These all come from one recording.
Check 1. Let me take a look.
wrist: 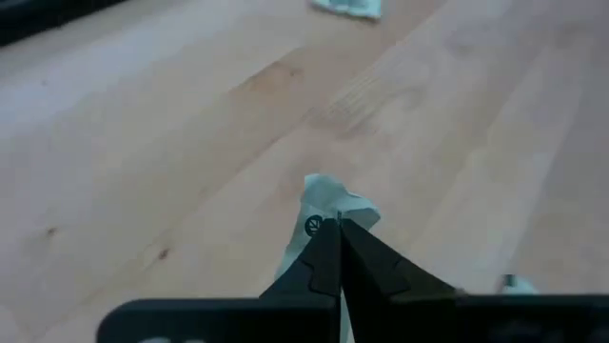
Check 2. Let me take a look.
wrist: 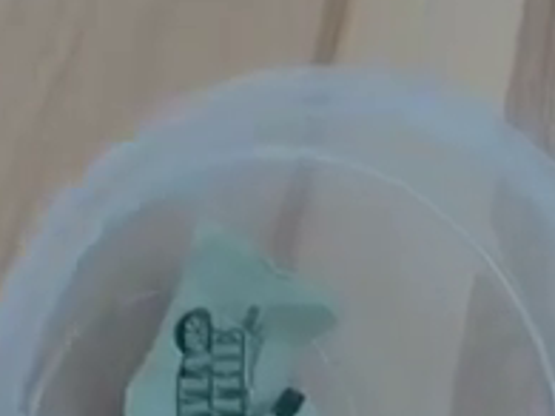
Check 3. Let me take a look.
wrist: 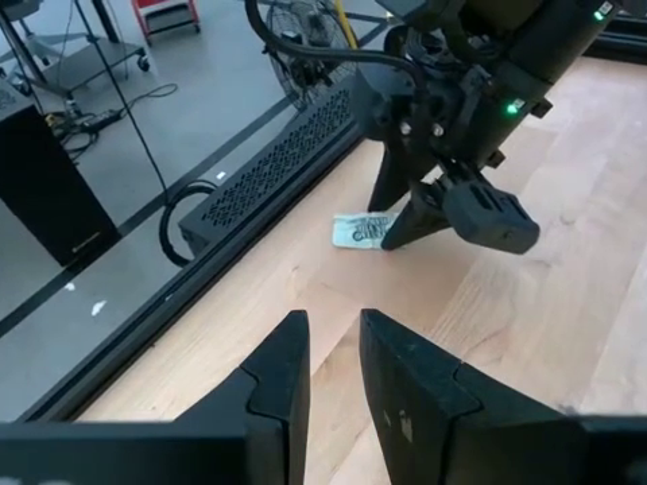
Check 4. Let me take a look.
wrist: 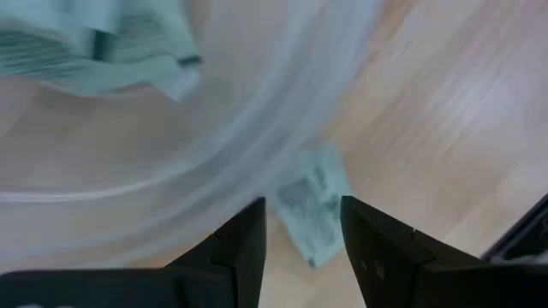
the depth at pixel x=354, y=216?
9.1 cm.
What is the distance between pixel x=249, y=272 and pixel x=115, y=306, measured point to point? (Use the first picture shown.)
5.6 cm.
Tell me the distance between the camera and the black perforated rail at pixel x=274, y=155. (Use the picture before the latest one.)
89.2 cm.
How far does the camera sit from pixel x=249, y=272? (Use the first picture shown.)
14.1 cm.
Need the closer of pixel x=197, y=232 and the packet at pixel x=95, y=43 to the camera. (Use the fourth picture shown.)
The packet at pixel x=95, y=43.
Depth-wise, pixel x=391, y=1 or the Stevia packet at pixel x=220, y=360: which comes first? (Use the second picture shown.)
The Stevia packet at pixel x=220, y=360.
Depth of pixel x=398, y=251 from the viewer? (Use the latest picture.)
6.5 cm.
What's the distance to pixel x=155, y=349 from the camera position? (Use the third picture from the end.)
15.2 cm.
